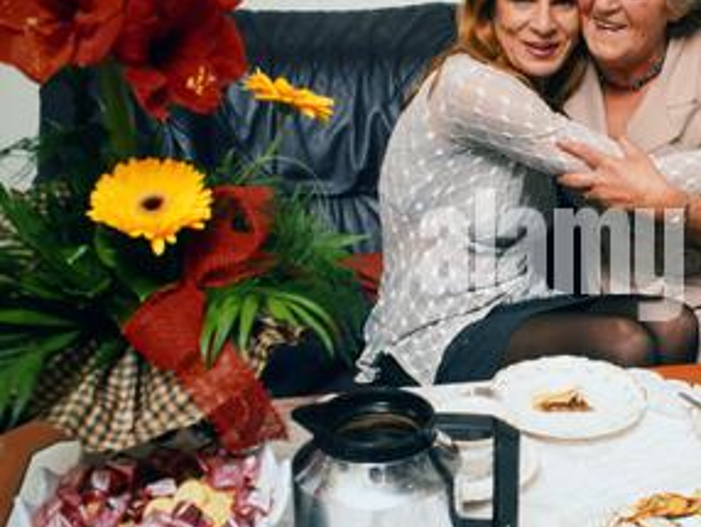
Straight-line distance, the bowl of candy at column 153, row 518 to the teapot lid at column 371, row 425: twenty-one centimetres.
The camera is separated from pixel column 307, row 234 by one hundred forty-seven centimetres.
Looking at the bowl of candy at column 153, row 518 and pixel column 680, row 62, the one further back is pixel column 680, row 62.
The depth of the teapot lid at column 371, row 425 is one hundred forty-four centimetres.
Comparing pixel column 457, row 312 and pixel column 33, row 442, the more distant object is pixel column 457, row 312.
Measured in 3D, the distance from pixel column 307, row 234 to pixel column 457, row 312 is seventy-nine centimetres.
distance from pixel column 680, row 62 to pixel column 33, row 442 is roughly one hundred sixteen centimetres
